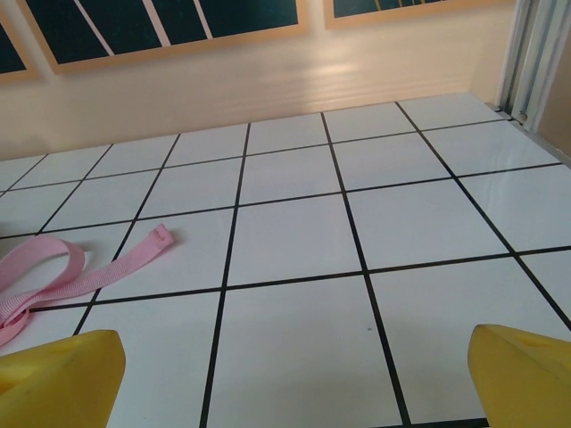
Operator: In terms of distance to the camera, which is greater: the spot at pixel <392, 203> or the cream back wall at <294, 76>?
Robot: cream back wall at <294, 76>
